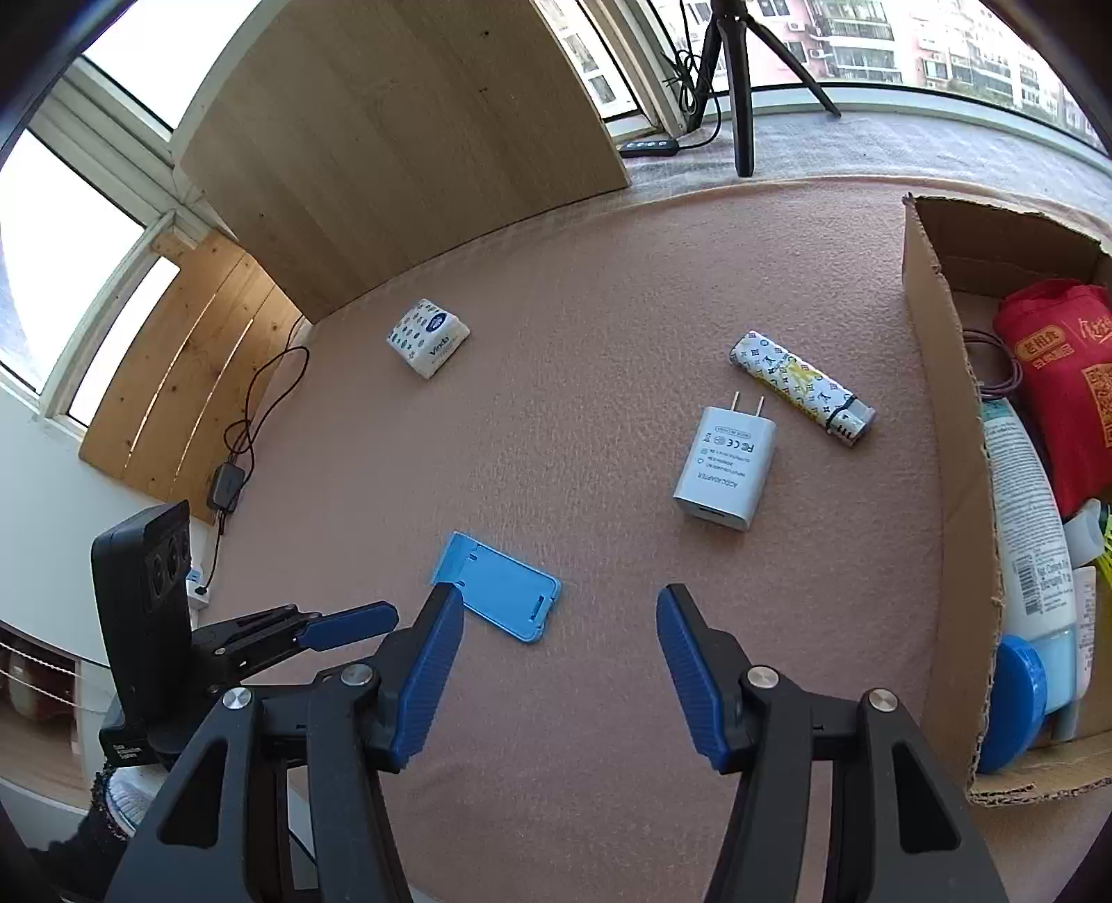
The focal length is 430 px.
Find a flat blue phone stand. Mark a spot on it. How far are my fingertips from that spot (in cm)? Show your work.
Where the fingertips would meet: at (561, 600), depth ~ 12.9 cm
Flat blue phone stand: at (498, 585), depth ~ 22.8 cm
Forward = object depth - fingertip depth = 22.8 - 12.9 = 9.9 cm
Right of the fingertips ~ -3.4 cm
Down from the fingertips ~ 1.9 cm
Straight-line distance = sqrt(forward**2 + right**2 + down**2) = sqrt(9.9**2 + (-3.4)**2 + 1.9**2) = 10.6 cm
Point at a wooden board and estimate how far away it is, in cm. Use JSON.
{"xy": [390, 139], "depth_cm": 32.3}
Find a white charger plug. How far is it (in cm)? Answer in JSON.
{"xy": [725, 467], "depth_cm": 17.3}
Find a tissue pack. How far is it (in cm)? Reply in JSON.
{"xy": [427, 337], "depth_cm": 32.3}
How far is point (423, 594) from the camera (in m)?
0.26
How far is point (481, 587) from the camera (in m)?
0.23
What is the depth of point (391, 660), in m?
0.08
